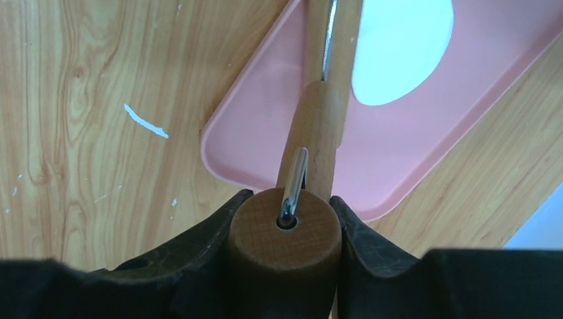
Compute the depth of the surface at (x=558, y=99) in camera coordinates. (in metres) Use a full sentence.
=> In camera coordinates, the surface at (x=558, y=99) has a depth of 0.37 metres.
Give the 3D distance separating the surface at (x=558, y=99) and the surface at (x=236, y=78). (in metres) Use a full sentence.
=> The Euclidean distance from the surface at (x=558, y=99) to the surface at (x=236, y=78) measures 0.37 metres.
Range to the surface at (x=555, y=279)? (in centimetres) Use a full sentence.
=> Looking through the camera, the surface at (x=555, y=279) is about 3 centimetres away.
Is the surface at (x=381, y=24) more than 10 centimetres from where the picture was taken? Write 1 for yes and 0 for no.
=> 1
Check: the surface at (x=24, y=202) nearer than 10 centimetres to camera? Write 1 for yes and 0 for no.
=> 0
